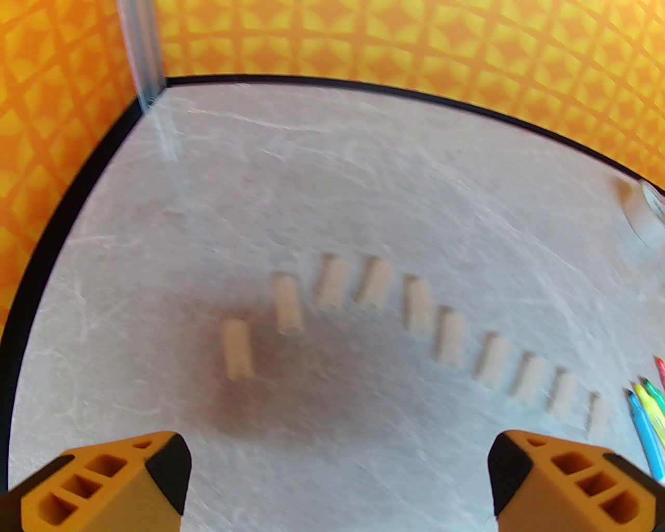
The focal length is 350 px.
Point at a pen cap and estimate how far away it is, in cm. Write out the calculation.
Pixel: (417, 311)
Opposite edges: (404, 305), (434, 305)
Apparent size = 434 − 404 = 30 px
True size ≈ 2.2 cm
Depth = focal length × true size ÷ apparent size = 350 × 2.2 ÷ 30 = 25.7 cm
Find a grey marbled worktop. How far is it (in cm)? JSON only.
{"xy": [364, 172], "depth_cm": 30.0}
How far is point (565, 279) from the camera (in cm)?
26.2
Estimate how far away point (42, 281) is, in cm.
22.6
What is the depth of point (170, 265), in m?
0.240
